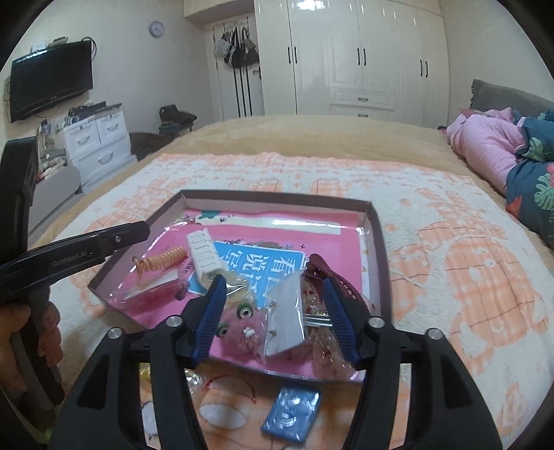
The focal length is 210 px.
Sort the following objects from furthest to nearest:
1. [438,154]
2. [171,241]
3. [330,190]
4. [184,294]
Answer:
1. [438,154]
2. [330,190]
3. [171,241]
4. [184,294]

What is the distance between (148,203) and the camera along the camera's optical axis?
391 millimetres

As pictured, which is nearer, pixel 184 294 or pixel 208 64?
pixel 184 294

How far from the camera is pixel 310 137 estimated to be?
74.8 centimetres

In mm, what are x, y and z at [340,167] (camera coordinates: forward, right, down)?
(454, 150, -138)

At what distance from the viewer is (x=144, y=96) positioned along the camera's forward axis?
1.60 metres

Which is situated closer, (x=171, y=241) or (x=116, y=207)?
(x=171, y=241)

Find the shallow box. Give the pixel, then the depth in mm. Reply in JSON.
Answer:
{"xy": [376, 242], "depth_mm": 221}

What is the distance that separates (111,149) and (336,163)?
1.53m

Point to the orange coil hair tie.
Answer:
[163, 261]

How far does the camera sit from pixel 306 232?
0.28 meters

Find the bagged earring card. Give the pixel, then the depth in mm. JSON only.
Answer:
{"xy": [286, 313], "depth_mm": 153}

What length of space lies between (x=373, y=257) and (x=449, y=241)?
14.4 cm

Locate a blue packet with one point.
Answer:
(291,414)

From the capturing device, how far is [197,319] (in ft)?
0.26

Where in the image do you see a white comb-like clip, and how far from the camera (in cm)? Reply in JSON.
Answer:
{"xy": [204, 254], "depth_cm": 20.4}

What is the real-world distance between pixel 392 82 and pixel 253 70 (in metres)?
1.92

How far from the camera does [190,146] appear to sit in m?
0.78

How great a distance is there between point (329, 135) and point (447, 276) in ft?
2.43

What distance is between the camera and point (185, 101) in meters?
2.29

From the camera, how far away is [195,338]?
6.9cm

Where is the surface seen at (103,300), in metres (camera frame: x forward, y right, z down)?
(0.155, -0.177, 0.075)
